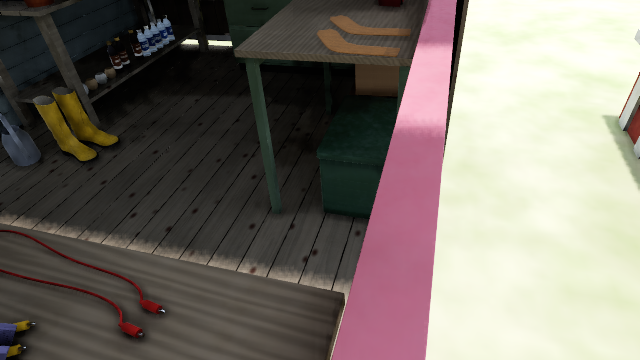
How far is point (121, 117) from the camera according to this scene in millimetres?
2852

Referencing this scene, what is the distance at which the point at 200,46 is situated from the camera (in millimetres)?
3751

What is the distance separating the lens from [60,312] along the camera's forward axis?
591 mm

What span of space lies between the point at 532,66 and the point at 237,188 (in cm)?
390.6

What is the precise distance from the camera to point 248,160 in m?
2.340

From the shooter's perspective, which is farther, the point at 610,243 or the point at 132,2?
the point at 132,2

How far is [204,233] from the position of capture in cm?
188.9

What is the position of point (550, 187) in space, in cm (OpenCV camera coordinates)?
(166.3, 5.4, 289.2)

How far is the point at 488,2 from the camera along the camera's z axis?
21.224 ft

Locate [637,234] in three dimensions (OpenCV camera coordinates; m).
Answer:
(1.981, 0.340, 2.500)

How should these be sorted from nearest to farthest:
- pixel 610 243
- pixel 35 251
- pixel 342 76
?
pixel 35 251
pixel 610 243
pixel 342 76

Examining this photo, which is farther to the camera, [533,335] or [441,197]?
[441,197]

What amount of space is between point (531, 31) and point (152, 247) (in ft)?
18.093

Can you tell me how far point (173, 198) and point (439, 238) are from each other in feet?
5.350

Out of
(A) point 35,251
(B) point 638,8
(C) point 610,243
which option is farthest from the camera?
(B) point 638,8

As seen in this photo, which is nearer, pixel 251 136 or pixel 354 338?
pixel 354 338

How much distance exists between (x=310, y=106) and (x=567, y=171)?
1996mm

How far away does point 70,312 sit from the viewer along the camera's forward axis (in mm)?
590

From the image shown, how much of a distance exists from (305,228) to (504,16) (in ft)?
18.179

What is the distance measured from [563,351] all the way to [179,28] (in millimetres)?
3734

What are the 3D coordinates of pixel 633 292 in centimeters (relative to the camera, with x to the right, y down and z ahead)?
(170.8, 61.3, 218.3)

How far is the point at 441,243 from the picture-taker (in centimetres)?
253.9

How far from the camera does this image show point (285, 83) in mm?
3132
